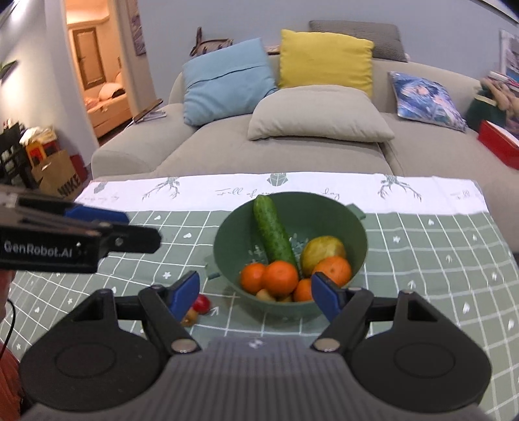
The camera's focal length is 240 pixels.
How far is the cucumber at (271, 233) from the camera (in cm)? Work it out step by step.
Physical size ~ 3.4 cm
Edge pixels: (261, 237), (284, 229)
Apparent size = sqrt((284 - 261)**2 + (237 - 229)**2) = 24 px
Depth = focal length * physical size / apparent size = 240 * 3.4 / 24 = 34.0 cm
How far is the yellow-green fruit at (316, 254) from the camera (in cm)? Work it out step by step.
Physical size ~ 6.2 cm
Edge pixels: (300, 263), (341, 242)
Apparent size = sqrt((341 - 300)**2 + (263 - 242)**2) = 46 px
Depth = focal length * physical size / apparent size = 240 * 6.2 / 46 = 32.3 cm
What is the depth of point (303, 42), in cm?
88.1
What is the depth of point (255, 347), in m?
0.05
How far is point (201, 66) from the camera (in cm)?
99.2
